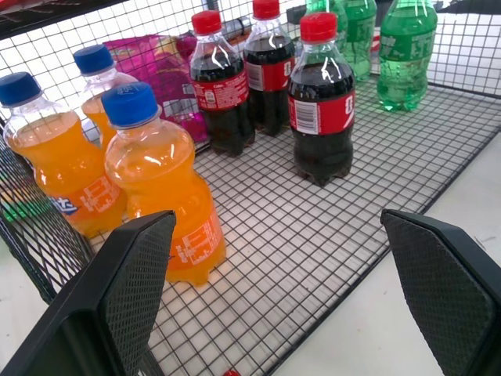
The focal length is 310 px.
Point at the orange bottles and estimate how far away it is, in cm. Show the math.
Position in the image: (160, 188)
Edges: (127, 197), (196, 173)
Apparent span = sqrt((196 - 127)**2 + (197 - 173)**2) = 73 px
True span ~ 4.8 cm
Distance = focal length * true span / apparent span = 310 * 4.8 / 73 = 20.4 cm
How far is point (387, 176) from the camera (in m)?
0.317
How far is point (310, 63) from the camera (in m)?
0.259
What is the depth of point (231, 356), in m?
0.209
